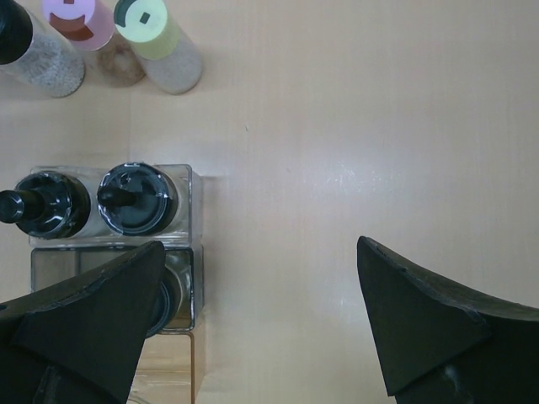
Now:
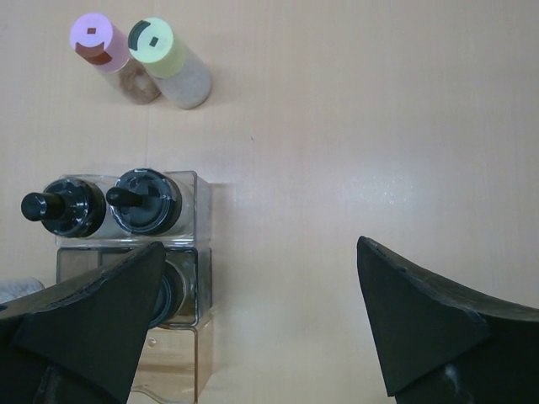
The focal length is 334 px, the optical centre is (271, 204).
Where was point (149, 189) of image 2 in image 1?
[143, 186]
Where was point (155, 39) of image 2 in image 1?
[146, 15]
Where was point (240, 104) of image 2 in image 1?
[233, 91]
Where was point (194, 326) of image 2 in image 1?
[190, 330]
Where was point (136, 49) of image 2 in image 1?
[123, 25]
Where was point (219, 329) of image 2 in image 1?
[211, 329]
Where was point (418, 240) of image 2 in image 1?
[414, 236]
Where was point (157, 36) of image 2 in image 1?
[149, 12]
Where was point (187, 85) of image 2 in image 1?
[178, 68]
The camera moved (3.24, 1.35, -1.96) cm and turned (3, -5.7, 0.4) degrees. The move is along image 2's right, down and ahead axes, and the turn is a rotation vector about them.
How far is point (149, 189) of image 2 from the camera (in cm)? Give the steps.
Match in image 1: (143, 186)
Lens distortion: small
Corrected for the turn = (143, 186) rotated by (-3, 5.7, -0.4) degrees = (180, 205)
Disparity in x = 180 - 149 = 31 px
Pixels from centre = 180 - 271 = -91 px
Depth = (focal length × move right - pixels from centre × move ahead) / disparity = (334 × 3.24 - (-91) × (-1.96)) / 31 = (1082.16 - 178.36) / 31 = 903.8 / 31 = 29.2 cm
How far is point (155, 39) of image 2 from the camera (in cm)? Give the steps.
Match in image 1: (146, 15)
Lens distortion: small
Corrected for the turn = (146, 15) rotated by (-3, 5.7, -0.4) degrees = (184, 44)
Disparity in x = 184 - 155 = 29 px
Pixels from centre = 184 - 271 = -87 px
Depth = (focal length × move right - pixels from centre × move ahead) / disparity = (334 × 3.24 - (-87) × (-1.96)) / 29 = (1082.16 - 170.52) / 29 = 911.64 / 29 = 31.4 cm
